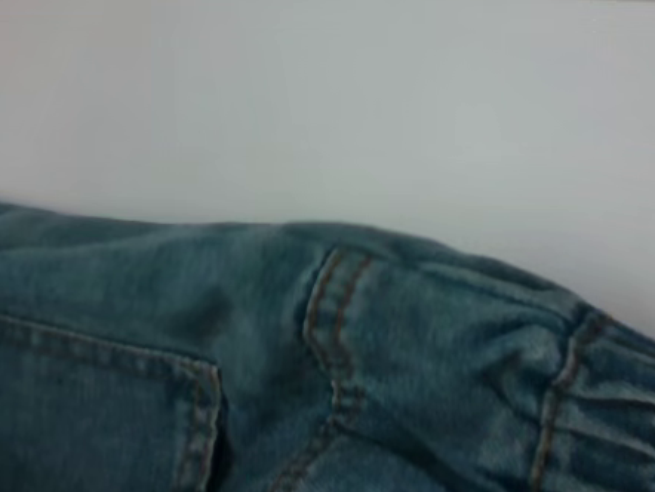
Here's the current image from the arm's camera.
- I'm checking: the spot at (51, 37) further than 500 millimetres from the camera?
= No
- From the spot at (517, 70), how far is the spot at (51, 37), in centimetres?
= 18.0
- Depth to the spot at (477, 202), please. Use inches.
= 10.5
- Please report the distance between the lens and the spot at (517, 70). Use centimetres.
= 28.5
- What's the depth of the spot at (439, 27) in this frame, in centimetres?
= 30.1
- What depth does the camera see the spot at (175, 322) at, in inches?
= 10.6
